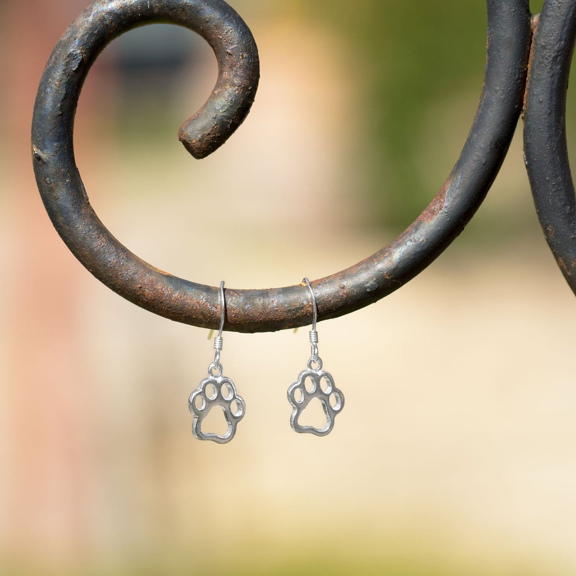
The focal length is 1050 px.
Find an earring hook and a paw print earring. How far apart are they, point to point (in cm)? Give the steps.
Earring hook: pixel (219, 336), depth ~ 19.8 cm
Paw print earring: pixel (217, 394), depth ~ 20.1 cm
Difference in the image plane ~ 1.1 cm
Depth difference = 20.1 - 19.8 = 0.3 cm
Straight-line distance = sqrt(difference in the image plane**2 + depth difference**2) = sqrt(1.1**2 + 0.3**2) = 1.1 cm
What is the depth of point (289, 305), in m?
0.193
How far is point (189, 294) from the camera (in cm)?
19.2
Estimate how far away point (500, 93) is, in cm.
18.4
